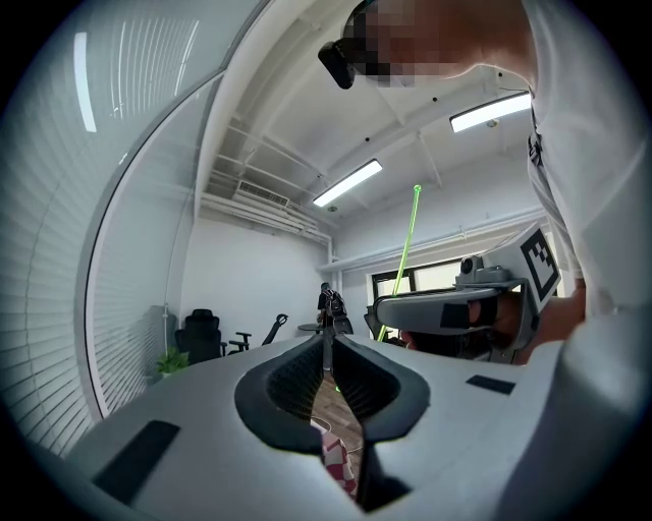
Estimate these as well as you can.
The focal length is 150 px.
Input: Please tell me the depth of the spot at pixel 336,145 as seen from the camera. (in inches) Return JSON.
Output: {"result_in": 79.1}
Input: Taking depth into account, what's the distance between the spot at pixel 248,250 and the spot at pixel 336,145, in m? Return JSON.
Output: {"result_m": 2.361}
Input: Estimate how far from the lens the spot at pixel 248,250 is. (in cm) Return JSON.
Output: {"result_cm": 266.7}
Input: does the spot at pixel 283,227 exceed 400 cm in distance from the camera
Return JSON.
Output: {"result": false}
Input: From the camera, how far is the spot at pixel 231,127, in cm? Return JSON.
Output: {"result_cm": 145.4}
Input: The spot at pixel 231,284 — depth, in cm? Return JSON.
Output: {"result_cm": 230.5}
